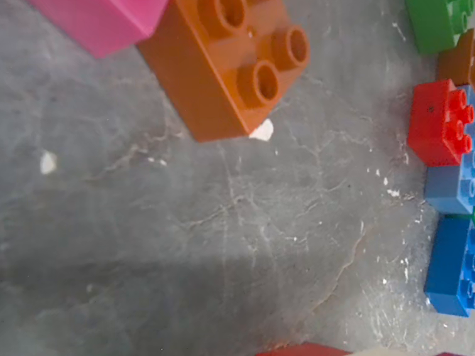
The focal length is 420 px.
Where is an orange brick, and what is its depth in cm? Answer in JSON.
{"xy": [226, 50], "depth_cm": 9.1}
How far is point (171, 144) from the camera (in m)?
0.10
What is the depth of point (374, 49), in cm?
18.7
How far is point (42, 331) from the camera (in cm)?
8.2
